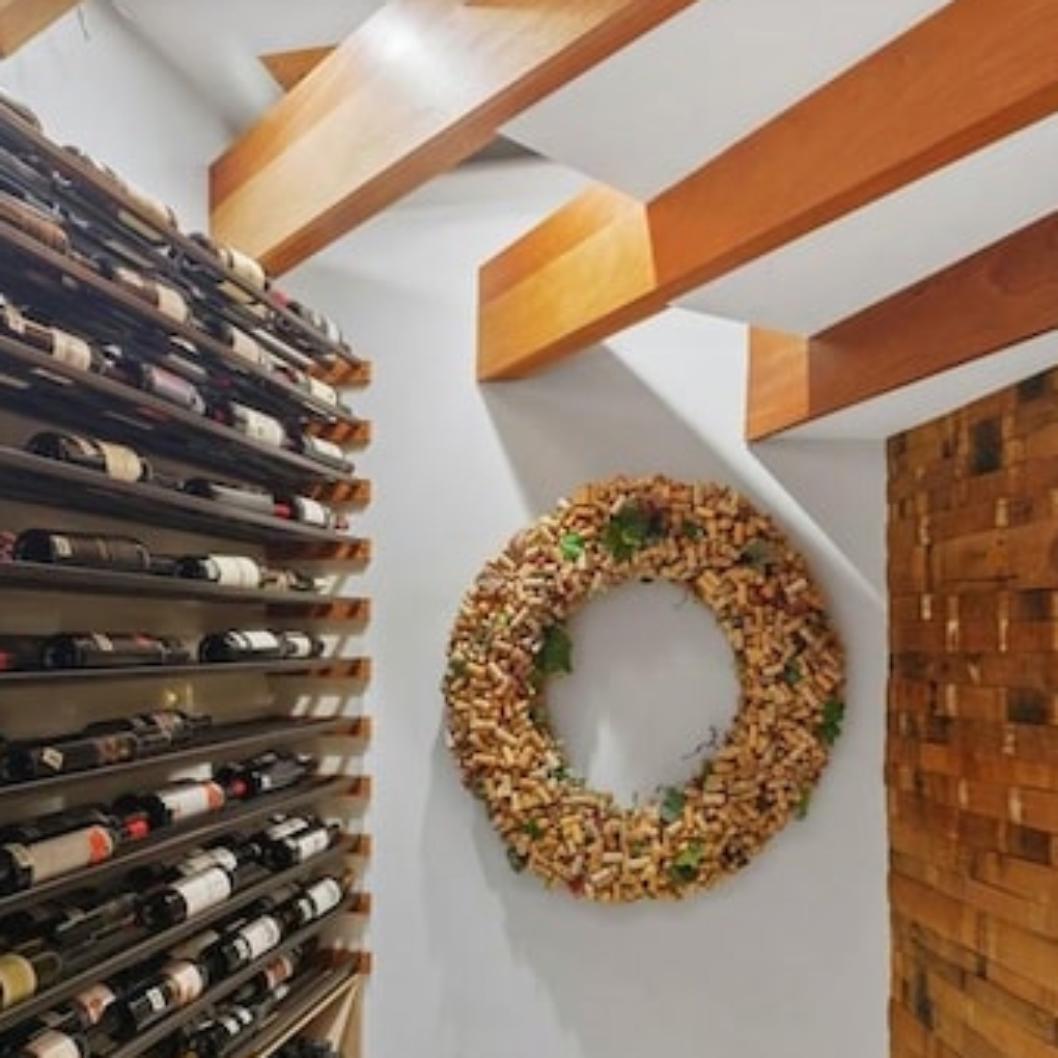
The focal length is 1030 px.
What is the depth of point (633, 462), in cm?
181.3
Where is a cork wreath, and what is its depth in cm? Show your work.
Position in the image: (539, 651)
Edges: (583, 897), (704, 483)
Apparent size = √((704 − 583)² + (897 − 483)²) = 431 px
Physical size ≈ 72.6 cm
Distance = focal length × physical size / apparent size = 1030 × 72.6 / 431 = 173.5 cm
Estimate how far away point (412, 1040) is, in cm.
187.4
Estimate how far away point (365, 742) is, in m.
1.884
